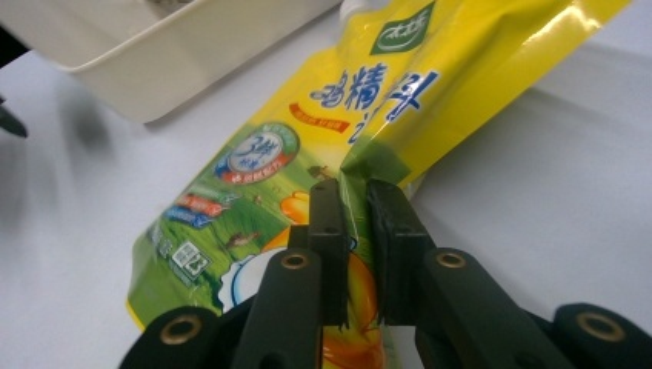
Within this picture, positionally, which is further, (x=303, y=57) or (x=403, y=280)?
(x=303, y=57)

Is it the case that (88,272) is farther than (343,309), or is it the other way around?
(88,272)

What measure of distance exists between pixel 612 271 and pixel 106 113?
1.004 ft

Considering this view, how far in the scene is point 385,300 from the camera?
7.9 centimetres

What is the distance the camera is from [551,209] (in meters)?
0.12

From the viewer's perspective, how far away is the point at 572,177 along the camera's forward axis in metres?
0.12

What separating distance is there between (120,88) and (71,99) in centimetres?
13.4

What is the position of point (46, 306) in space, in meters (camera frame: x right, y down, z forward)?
(-0.137, 0.060, 0.163)

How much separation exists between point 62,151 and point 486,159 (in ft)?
0.91

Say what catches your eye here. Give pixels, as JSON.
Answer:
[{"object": "pouch", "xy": [308, 146]}]

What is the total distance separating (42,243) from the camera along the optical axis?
0.19 meters

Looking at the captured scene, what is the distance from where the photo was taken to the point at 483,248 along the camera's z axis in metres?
0.12

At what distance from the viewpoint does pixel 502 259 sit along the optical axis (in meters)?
0.12

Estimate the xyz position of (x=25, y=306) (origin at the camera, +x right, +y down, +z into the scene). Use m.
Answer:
(-0.151, 0.062, 0.167)

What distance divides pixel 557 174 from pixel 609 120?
0.03 metres

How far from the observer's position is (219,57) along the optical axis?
0.21 meters

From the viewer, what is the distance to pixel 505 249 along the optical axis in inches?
4.57

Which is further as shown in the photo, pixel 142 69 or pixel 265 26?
pixel 265 26
